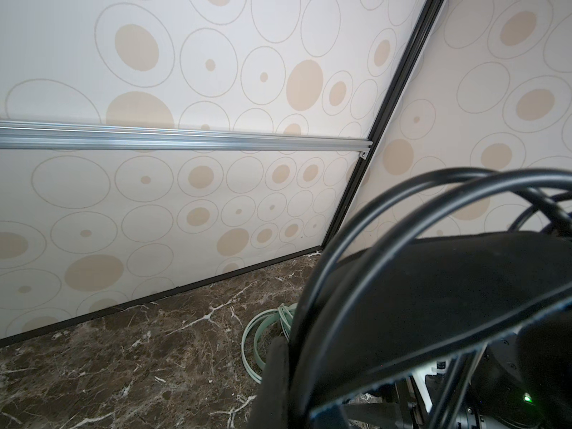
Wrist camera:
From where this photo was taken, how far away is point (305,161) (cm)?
Approx. 71.2 centimetres
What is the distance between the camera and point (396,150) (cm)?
Approx. 74.9 centimetres
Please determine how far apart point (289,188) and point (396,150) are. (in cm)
Approx. 36.0 centimetres
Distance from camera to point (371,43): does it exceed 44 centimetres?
Yes
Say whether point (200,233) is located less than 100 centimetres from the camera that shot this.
Yes
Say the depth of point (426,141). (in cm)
Approx. 67.3 centimetres
